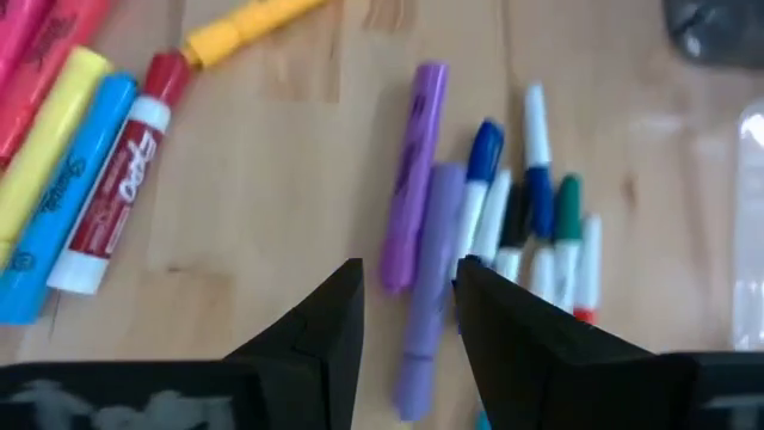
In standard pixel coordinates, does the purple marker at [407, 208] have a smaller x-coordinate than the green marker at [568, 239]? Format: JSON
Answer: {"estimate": "yes"}
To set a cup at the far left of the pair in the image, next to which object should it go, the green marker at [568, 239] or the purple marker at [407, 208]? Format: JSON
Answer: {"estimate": "the purple marker"}
